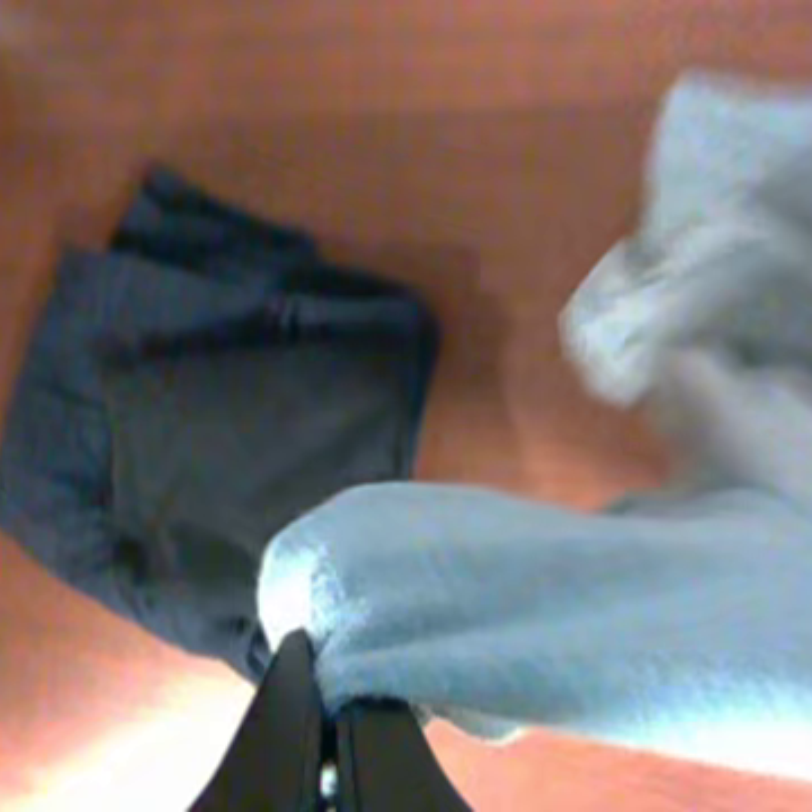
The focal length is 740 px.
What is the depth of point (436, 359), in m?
0.43
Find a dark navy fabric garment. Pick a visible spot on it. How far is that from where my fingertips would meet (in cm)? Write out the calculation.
Where the fingertips would meet: at (332, 666), depth ≈ 9.5 cm
Dark navy fabric garment: at (217, 402), depth ≈ 39.4 cm
Ahead = object depth - fingertip depth = 39.4 - 9.5 = 29.9 cm
Right of the fingertips ≈ -6.5 cm
Down from the fingertips ≈ -3.6 cm
Straight-line distance = √(ahead² + right² + down²) = √(29.9² + (-6.5)² + (-3.6)²) = 30.8 cm
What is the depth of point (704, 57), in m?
0.39
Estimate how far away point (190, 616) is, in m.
0.40
